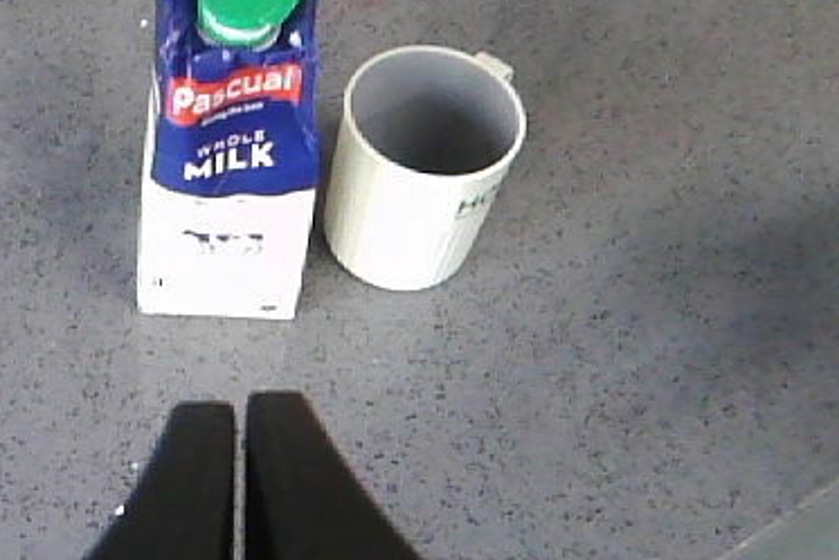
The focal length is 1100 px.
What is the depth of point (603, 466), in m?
0.499
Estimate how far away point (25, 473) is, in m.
0.482
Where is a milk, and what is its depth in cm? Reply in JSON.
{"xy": [228, 109], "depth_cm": 41.4}
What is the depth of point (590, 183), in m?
0.596
